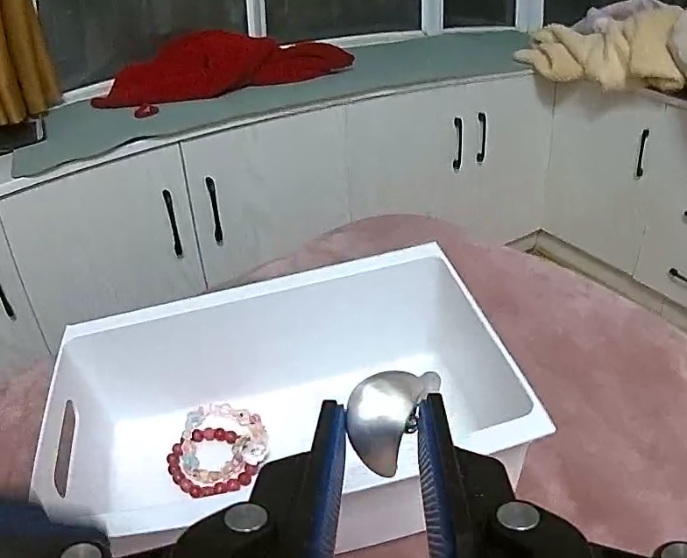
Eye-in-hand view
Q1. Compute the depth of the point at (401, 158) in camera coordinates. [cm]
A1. 120.9 cm

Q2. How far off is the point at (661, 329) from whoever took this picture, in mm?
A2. 399 mm

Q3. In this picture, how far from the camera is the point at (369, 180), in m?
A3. 1.190 m

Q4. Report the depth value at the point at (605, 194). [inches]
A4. 54.3 in

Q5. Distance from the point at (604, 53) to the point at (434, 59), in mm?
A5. 470 mm

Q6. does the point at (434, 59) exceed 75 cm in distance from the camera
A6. yes

